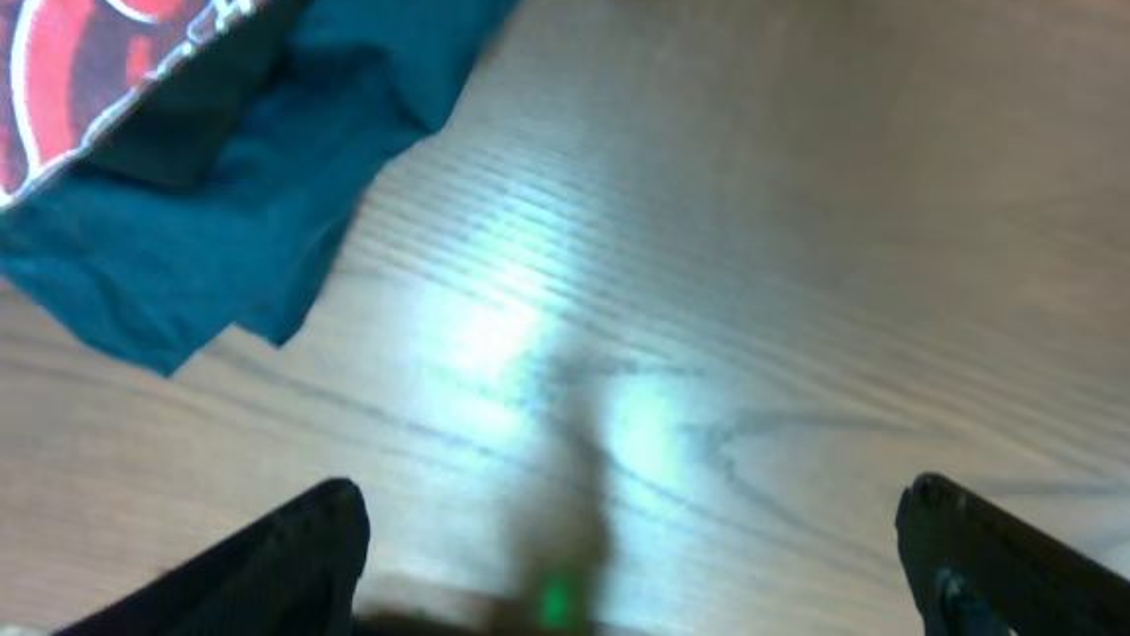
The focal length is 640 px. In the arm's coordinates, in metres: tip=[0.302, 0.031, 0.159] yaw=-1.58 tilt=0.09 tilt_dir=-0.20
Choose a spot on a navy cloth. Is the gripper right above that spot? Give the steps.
Navy cloth: pixel (150, 264)
Going straight down, the gripper lands at: (625, 211)
Offset right in the image ~ -0.139 m
Offset up in the image ~ 0.003 m
Image right, in the arm's axes = (cos(yaw), sin(yaw)) = (cos(-1.58), sin(-1.58)) = (-0.009, -1.000)
Image up, in the arm's axes = (-sin(yaw), cos(yaw)) = (1.000, -0.009)
Move = offset right * image right + offset up * image up = -0.139 * (-0.009, -1.000) + 0.003 * (1.000, -0.009) = (0.004, 0.139) m
Goal = tip + move = (0.302, 0.031) + (0.004, 0.139) = (0.306, 0.170) m
Distance to move = sqrt(0.004**2 + 0.139**2) = 0.139 m
Lined up (within 0.02 m)? 0.139 >= 0.02, so no
